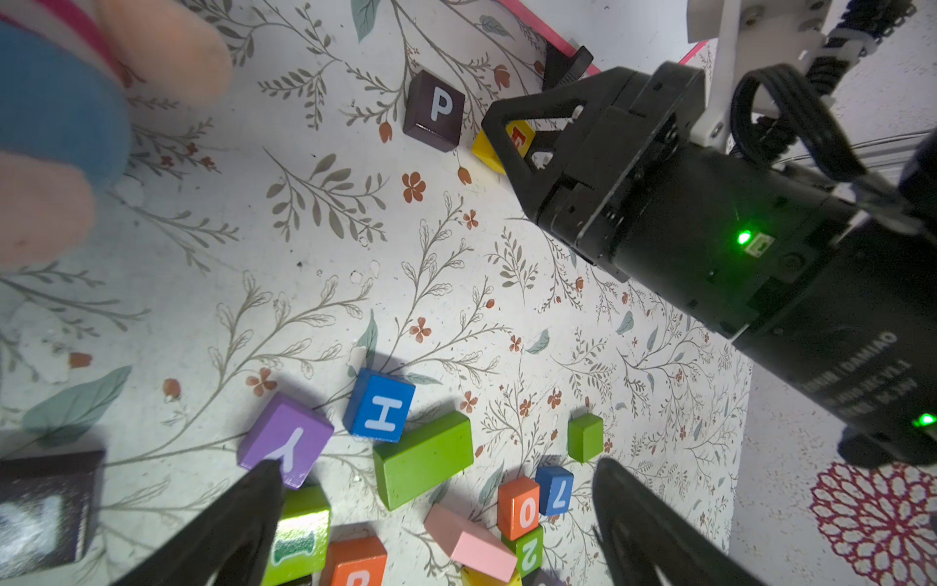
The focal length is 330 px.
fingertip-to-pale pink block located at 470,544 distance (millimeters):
128
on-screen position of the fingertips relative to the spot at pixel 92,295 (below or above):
below
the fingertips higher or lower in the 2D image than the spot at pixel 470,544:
higher
